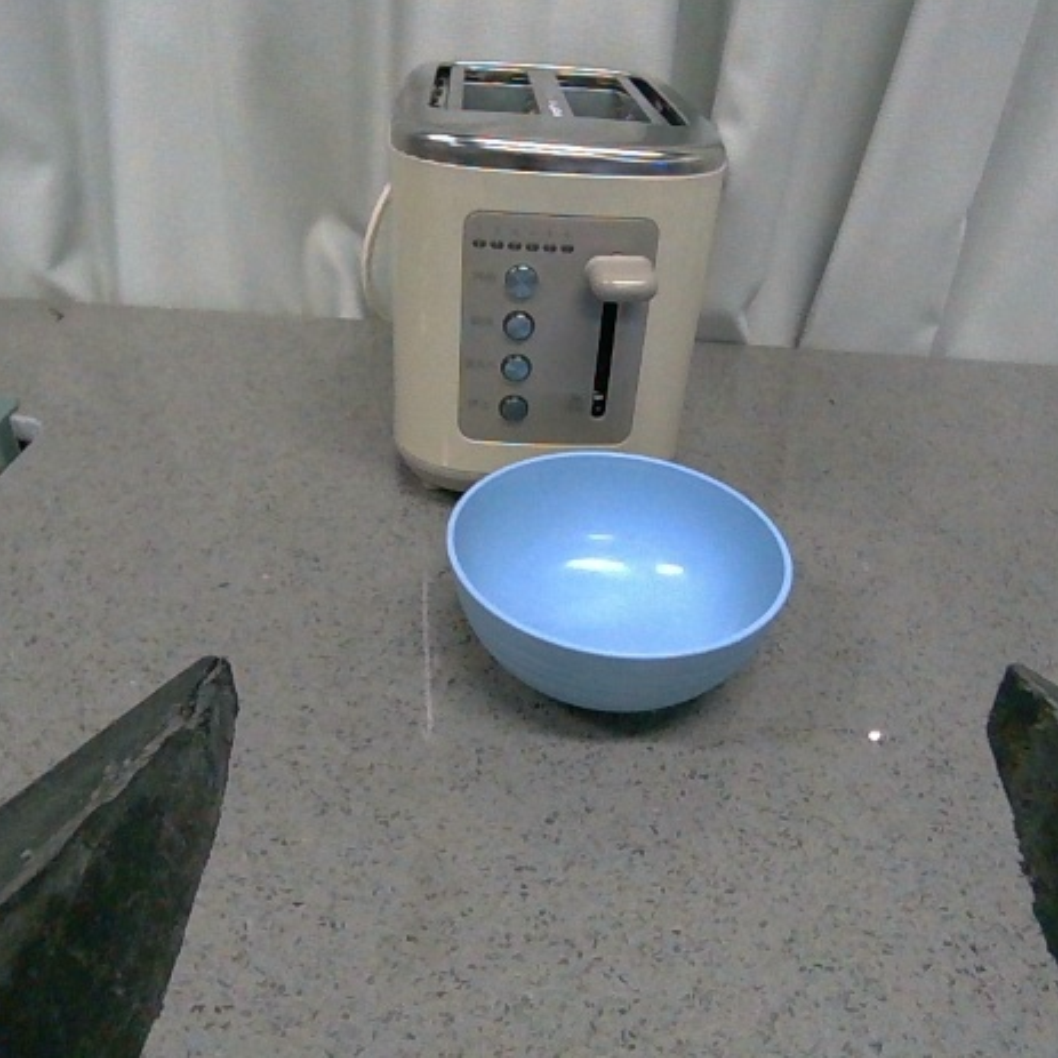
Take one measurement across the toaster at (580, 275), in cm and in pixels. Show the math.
Physical size ≈ 14.5 cm
Endpoints: (394, 275), (704, 275)
Size in pixels = 704 - 394 = 310 px
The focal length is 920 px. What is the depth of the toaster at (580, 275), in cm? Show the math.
Distance from the camera = focal length * physical size / size in pixels = 920 * 14.5 / 310 = 43.0 cm
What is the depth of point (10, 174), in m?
0.65
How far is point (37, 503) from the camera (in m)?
0.47
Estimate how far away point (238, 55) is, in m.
0.60
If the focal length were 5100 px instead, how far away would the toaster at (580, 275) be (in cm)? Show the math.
Distance from the camera = focal length * physical size / size in pixels = 5100 * 14.5 / 310 = 238.5 cm
